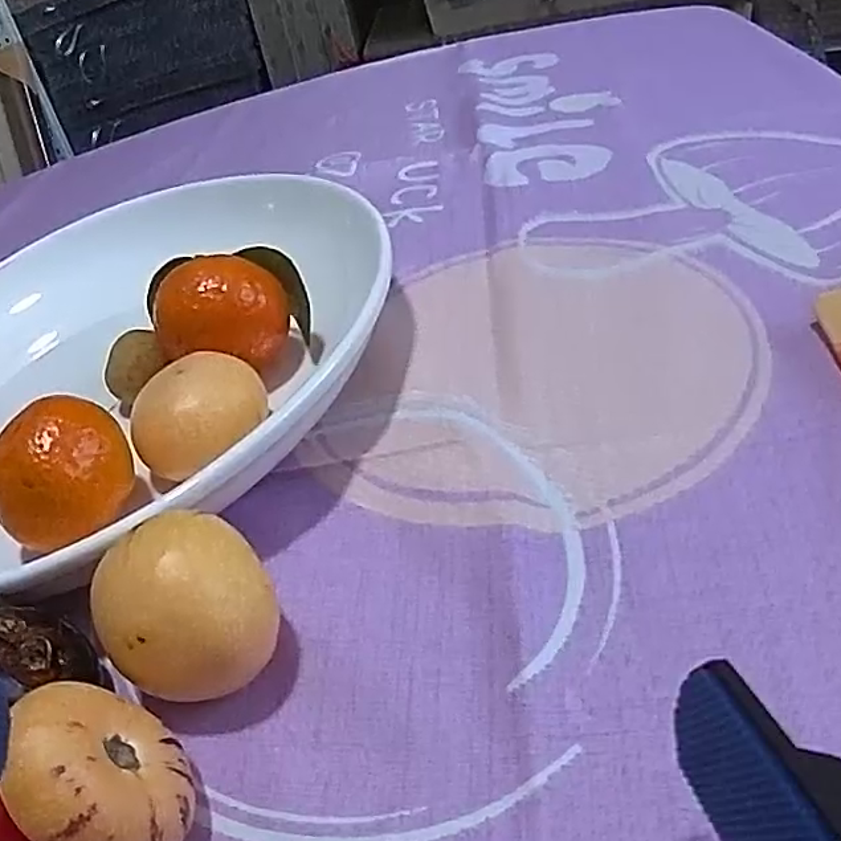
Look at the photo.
Distance from the pale speckled fruit at [187, 609] to the white oval plate at [32, 329]? Give it in cm. Roughly is fine. Tell me briefly. -> About 25 centimeters apart.
Let me know the depth of the pale speckled fruit at [187, 609]. Give it in cm. Roughly is fine. Tell me briefly. -> Looks like 18 centimeters.
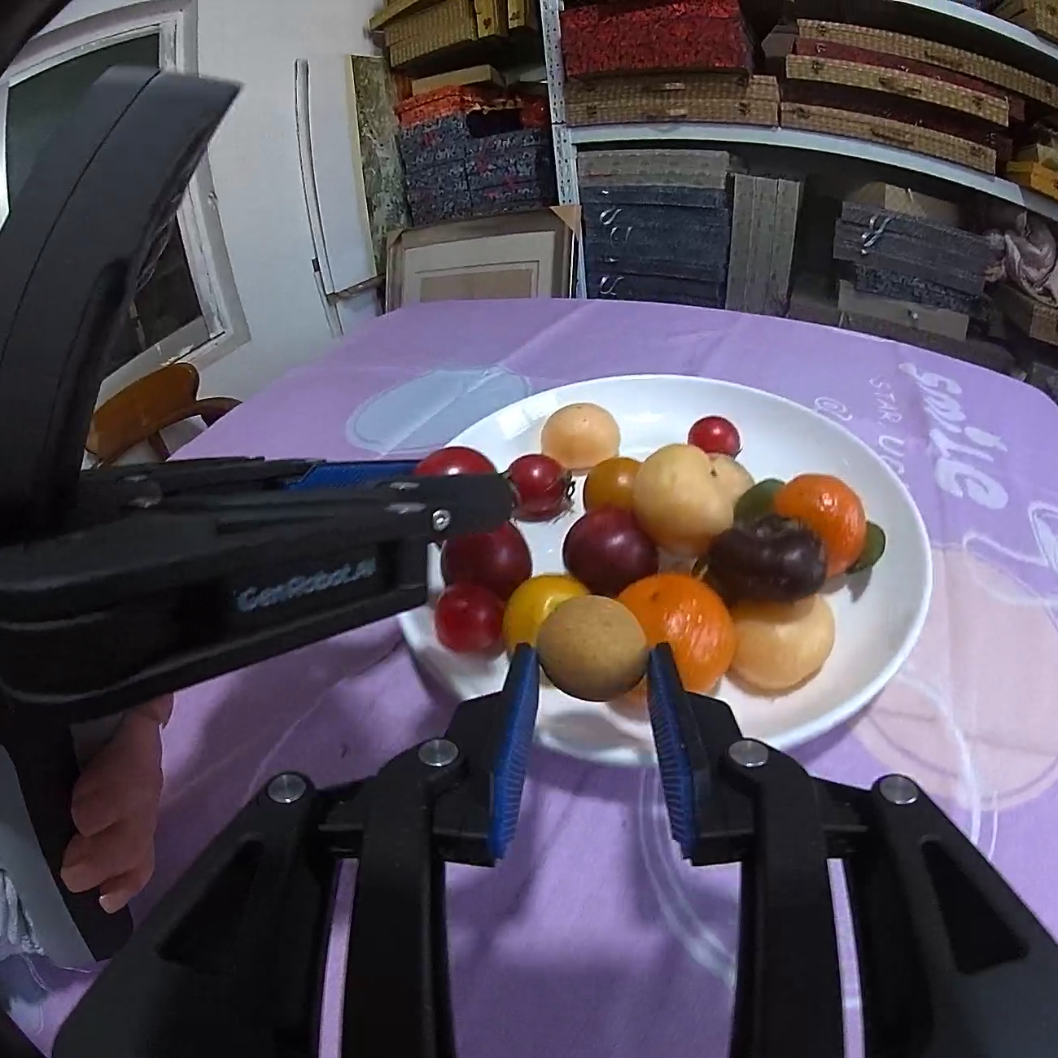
Distance from the red tomato at [469, 611] to the white plate at [785, 439]? Give it in cm. Roughly is fine. Tell me briefly. -> About 21 centimeters apart.
Let me know the depth of the red tomato at [469, 611]. Give it in cm. Roughly is fine. Tell me briefly. -> Looks like 18 centimeters.
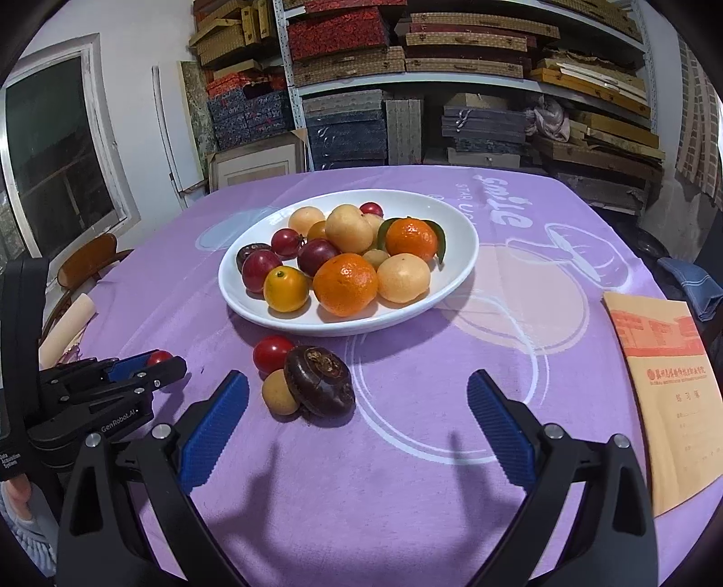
Distance from the dark chestnut at [317, 378] to the tan fruit at [347, 229]? Give it in cm. Roughly is fine. Tell me briefly. -> About 13 centimeters apart.
Let me know the depth of the dark chestnut at [317, 378]. Give it in cm. Roughly is fine. Tell me briefly. -> Looks like 15 centimeters.
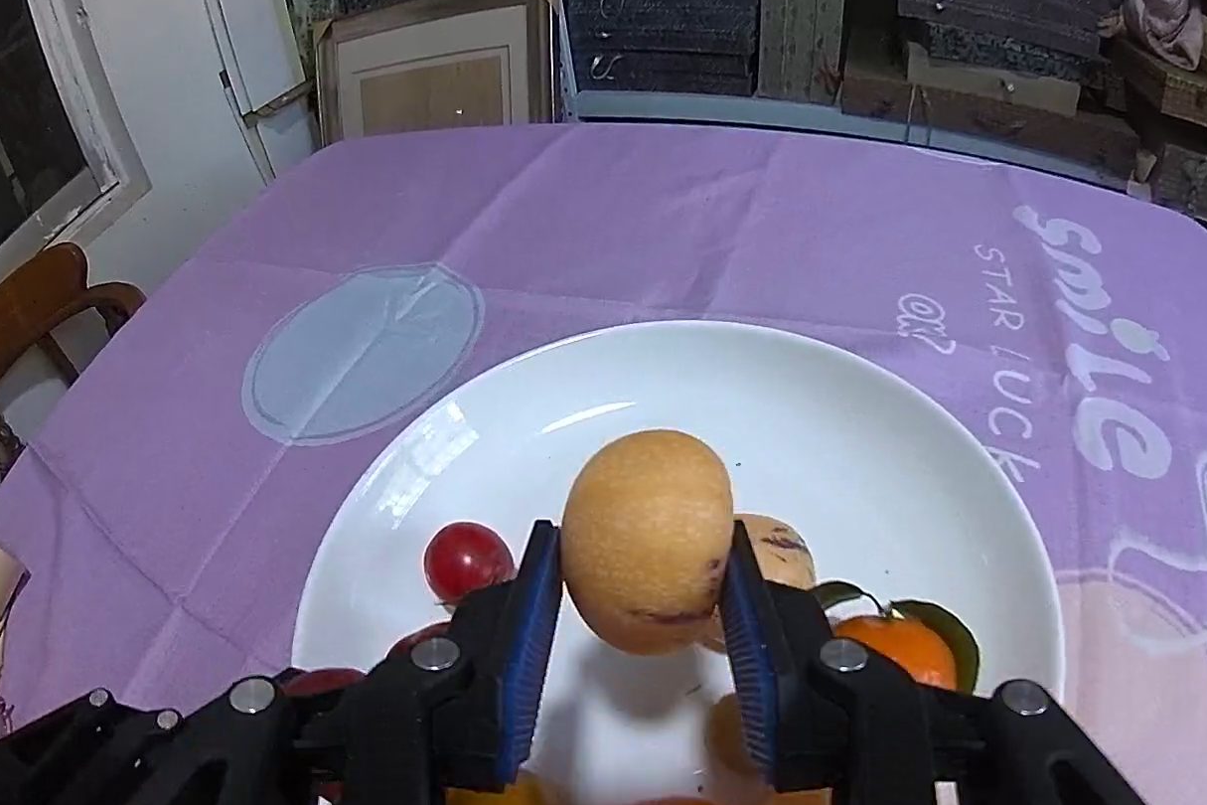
Distance from the white oval plate at [825, 440] to the yellow round fruit at [648, 517]? Give it in cm. Roughly is fine. Tell me briefly. -> About 15 centimeters apart.
Let me know the depth of the red tomato at [466, 558]. Give it in cm. Roughly is fine. Tell me briefly. -> Looks like 20 centimeters.
